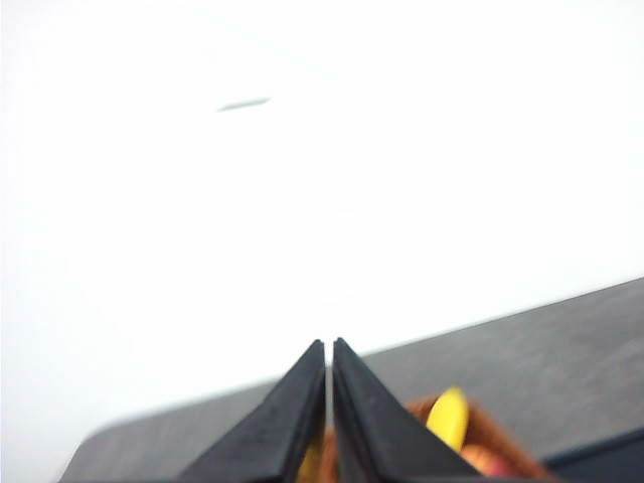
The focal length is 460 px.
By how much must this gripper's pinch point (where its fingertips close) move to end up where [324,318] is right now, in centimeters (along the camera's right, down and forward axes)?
(-1.0, 10.0, 65.3)

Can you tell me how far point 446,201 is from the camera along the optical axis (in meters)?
0.787

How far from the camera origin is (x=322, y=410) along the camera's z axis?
108 millimetres

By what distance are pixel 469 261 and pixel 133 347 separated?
1.903 ft

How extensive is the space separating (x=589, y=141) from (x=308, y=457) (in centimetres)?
91.0

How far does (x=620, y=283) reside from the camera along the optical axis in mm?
917

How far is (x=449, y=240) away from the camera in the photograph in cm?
80.4

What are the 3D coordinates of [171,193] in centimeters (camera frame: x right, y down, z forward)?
(-23.6, -7.3, 68.3)

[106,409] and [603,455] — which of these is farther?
[106,409]

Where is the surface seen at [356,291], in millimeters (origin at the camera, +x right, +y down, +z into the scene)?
(46, 84, 781)

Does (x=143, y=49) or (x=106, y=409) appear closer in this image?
(x=143, y=49)

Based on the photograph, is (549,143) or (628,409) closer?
(628,409)

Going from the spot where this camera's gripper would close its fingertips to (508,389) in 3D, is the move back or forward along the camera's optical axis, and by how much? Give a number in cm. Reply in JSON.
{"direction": "forward", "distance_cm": 50.8}

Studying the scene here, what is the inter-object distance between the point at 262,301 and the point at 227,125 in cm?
28.1

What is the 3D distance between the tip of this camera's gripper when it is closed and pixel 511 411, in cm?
55.0

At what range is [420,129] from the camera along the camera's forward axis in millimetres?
751

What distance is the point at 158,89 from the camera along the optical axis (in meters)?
0.653

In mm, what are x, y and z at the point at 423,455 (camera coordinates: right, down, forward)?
(15, 33, 72)

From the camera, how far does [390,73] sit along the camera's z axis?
0.721 meters

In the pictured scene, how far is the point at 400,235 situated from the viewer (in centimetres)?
77.9

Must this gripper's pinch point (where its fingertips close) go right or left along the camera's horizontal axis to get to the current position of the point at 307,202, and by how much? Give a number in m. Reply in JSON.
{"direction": "left", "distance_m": 0.037}

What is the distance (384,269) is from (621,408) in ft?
1.243

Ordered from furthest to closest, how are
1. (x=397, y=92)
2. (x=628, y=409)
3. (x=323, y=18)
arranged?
(x=397, y=92)
(x=323, y=18)
(x=628, y=409)

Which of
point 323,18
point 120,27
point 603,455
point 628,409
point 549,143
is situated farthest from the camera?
point 549,143

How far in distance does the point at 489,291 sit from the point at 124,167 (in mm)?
650

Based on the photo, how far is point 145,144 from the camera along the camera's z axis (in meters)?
0.664

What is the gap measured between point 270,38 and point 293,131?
0.441 ft
